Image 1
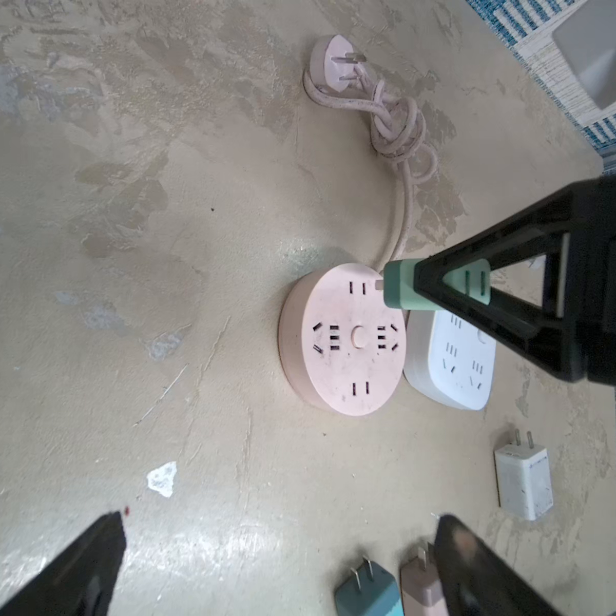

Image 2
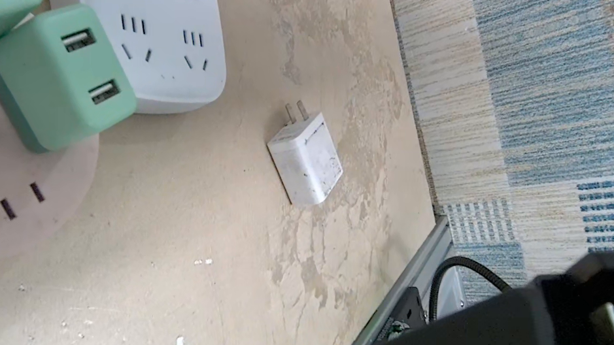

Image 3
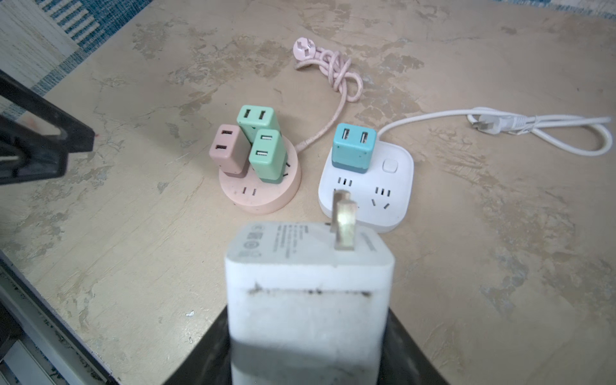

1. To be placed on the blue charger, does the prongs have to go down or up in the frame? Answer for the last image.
up
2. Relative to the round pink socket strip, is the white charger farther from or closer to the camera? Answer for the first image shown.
farther
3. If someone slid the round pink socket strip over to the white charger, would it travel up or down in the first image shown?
down
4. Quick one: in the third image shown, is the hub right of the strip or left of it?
left
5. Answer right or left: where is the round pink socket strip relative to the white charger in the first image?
left
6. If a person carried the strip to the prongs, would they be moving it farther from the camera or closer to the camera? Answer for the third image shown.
closer
